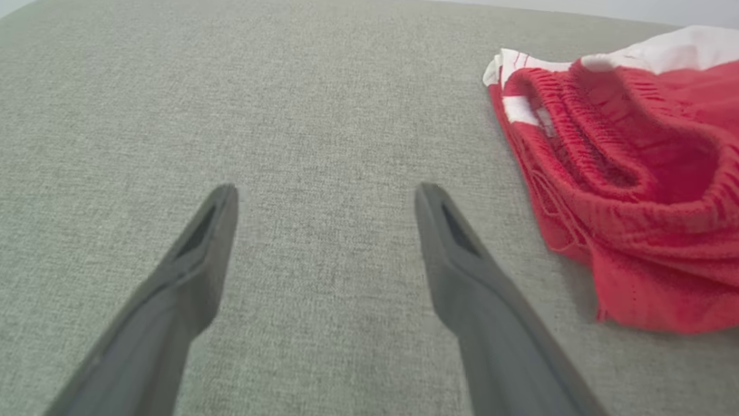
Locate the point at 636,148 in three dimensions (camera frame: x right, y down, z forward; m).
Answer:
(0.112, -0.025, 0.192)

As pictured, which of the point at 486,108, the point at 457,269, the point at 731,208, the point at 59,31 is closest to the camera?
the point at 457,269

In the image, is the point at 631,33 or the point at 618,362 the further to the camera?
the point at 631,33

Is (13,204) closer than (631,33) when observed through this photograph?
Yes

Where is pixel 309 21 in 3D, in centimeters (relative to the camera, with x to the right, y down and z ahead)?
(-4.6, -14.5, 32.8)

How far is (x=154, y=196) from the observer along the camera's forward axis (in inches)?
7.52

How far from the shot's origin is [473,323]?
0.081 meters

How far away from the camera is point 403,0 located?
388 mm

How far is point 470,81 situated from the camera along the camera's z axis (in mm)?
277

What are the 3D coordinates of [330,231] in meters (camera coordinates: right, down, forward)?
(-0.017, 0.010, 0.189)

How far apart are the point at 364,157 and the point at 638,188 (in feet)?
0.377

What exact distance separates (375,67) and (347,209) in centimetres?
12.4

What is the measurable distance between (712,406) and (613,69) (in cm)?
13.9

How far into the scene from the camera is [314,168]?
211 mm

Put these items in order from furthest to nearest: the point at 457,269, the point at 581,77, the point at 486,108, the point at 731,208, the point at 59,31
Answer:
the point at 59,31 → the point at 486,108 → the point at 581,77 → the point at 731,208 → the point at 457,269

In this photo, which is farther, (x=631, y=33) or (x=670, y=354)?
(x=631, y=33)

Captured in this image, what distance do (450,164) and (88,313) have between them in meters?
0.171

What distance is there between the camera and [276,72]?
0.267 metres

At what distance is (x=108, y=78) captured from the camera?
251 mm

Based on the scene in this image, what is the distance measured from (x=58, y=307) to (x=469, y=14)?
0.365 metres

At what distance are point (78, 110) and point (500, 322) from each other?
9.88 inches

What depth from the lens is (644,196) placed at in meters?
0.173

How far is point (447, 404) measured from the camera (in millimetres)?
152
